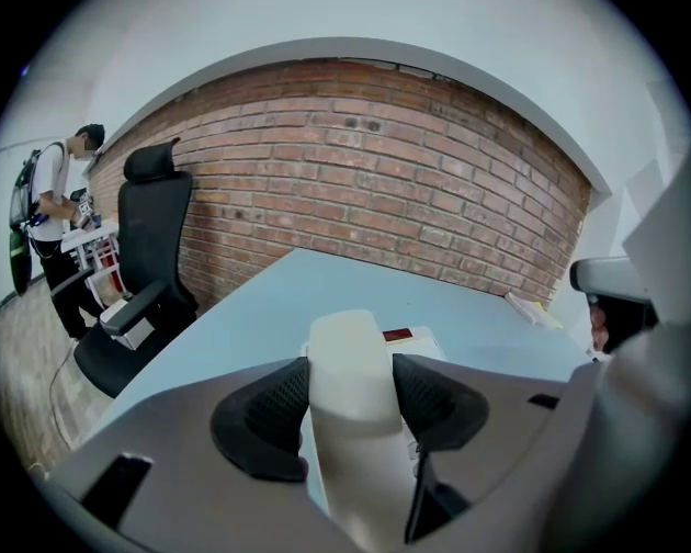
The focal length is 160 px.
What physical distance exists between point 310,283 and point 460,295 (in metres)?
0.472

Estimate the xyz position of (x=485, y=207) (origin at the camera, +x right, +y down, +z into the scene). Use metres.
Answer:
(0.477, -0.235, 0.442)

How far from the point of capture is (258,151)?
47.1 centimetres

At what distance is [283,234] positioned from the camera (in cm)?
58.5

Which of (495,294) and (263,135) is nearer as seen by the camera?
(263,135)

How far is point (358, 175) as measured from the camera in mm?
473

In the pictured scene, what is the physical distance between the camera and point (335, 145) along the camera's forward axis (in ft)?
1.452

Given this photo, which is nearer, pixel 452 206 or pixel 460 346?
pixel 460 346

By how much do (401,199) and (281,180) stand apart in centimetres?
41.1

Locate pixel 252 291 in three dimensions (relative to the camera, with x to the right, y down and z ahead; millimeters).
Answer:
(-192, 31, 319)

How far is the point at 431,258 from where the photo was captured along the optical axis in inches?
21.41

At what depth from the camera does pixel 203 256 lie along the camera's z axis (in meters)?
0.682

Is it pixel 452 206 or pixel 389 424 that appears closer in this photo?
pixel 389 424

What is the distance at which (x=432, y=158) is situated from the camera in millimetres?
416

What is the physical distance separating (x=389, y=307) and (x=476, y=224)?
445mm

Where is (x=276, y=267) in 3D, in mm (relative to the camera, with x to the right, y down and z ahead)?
(-187, -25, 433)

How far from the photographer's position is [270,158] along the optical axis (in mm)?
479

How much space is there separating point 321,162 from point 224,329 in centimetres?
52.6

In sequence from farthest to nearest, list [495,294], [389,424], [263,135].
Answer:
[495,294]
[263,135]
[389,424]

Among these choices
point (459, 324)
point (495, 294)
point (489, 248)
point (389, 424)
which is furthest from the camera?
point (495, 294)

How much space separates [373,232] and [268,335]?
44.2 centimetres

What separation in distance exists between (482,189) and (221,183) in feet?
3.185

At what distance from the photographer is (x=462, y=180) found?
424 mm
